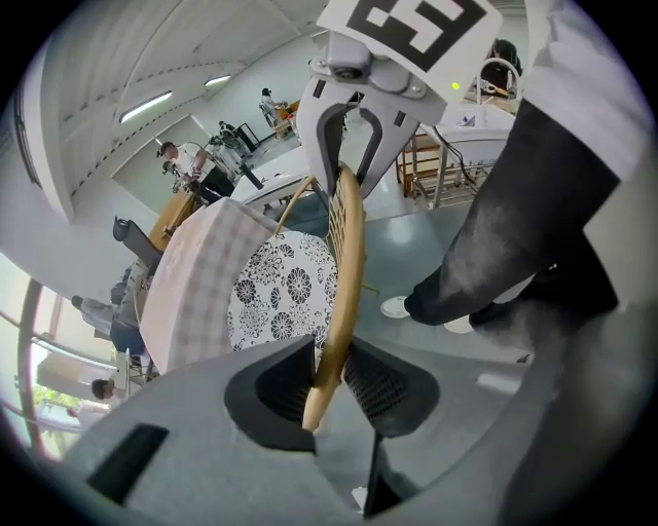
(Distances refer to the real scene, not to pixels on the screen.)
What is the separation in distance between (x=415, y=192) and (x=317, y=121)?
1467 mm

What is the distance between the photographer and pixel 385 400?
0.06 meters

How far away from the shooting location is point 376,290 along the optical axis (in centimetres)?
80.0

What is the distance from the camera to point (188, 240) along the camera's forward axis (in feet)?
1.56

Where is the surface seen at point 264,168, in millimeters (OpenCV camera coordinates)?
(-506, -710, 1062)

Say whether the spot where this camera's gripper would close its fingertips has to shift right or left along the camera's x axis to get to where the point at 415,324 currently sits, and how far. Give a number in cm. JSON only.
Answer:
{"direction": "right", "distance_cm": 40.1}

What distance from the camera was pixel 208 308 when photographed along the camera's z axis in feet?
1.26

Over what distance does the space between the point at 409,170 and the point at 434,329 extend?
3.989 ft

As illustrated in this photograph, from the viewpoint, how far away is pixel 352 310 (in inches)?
3.60

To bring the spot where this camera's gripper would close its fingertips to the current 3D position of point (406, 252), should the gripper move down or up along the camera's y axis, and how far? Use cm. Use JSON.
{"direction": "up", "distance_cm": 9.6}

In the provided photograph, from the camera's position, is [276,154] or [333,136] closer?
[333,136]

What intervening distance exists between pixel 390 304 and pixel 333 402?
0.58m

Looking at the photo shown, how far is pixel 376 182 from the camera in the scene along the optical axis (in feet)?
0.46

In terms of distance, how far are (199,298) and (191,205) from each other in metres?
3.82

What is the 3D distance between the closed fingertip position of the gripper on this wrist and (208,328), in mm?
475

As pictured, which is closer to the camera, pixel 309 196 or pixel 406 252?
pixel 406 252

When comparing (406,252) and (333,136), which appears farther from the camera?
(406,252)

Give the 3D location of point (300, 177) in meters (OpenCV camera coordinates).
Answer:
(-0.151, -0.432, 0.750)

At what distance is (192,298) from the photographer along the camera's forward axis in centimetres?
34.6

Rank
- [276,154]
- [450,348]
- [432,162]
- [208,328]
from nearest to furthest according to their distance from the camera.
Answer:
[208,328], [450,348], [432,162], [276,154]

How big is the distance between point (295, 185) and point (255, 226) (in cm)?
35.7

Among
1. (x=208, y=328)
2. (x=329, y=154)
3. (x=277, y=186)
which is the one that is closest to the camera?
(x=329, y=154)

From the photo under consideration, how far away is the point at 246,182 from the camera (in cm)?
99.8

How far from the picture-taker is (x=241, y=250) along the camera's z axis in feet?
1.70

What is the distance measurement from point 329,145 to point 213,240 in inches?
18.75

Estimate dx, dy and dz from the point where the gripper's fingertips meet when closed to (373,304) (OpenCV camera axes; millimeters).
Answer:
(220, 180, 663)

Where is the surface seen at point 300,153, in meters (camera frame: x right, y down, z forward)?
(-0.187, -0.689, 0.884)
